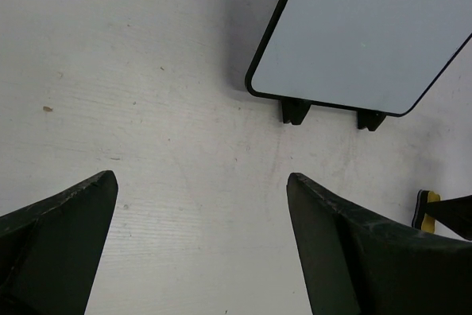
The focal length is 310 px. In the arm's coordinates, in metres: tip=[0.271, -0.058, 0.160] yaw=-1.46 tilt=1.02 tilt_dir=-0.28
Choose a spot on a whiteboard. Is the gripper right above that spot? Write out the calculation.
Whiteboard: at (373, 21)
Where the gripper would land: (119, 165)
Error right in the picture ≈ 0.229 m
Error up in the picture ≈ 0.146 m
Picture right, in the arm's axes = (cos(yaw), sin(yaw)) = (cos(-1.46), sin(-1.46)) = (0.111, -0.994)
Picture up, in the arm's axes = (-sin(yaw), cos(yaw)) = (0.994, 0.111)
Move = error right · picture right + error up · picture up = 0.229 · (0.111, -0.994) + 0.146 · (0.994, 0.111) = (0.171, -0.211) m
New position = tip + move = (0.271, -0.058) + (0.171, -0.211) = (0.442, -0.269) m
Distance to move = √(0.171² + (-0.211)²) = 0.272 m
Lined up (within 0.02 m)? 0.272 ≥ 0.02, so no
